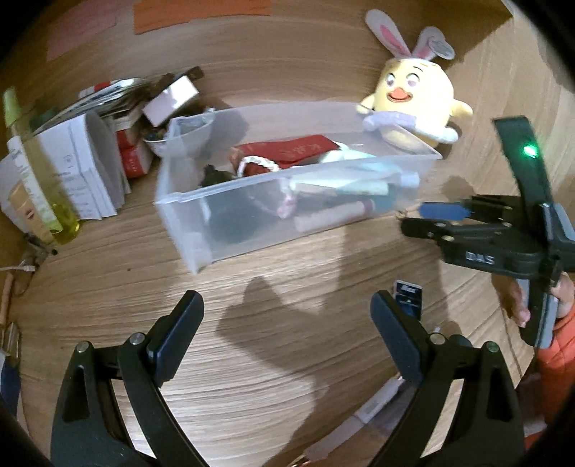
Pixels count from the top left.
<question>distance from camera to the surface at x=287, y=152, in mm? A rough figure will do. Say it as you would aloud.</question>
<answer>two hundred fifty-one millimetres</answer>
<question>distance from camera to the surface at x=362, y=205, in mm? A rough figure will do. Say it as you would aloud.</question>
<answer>one hundred ninety-four millimetres</answer>
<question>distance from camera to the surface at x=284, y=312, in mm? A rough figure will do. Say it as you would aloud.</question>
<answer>one hundred fifty millimetres</answer>
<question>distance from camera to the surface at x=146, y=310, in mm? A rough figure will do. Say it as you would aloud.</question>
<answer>one hundred forty-one millimetres</answer>
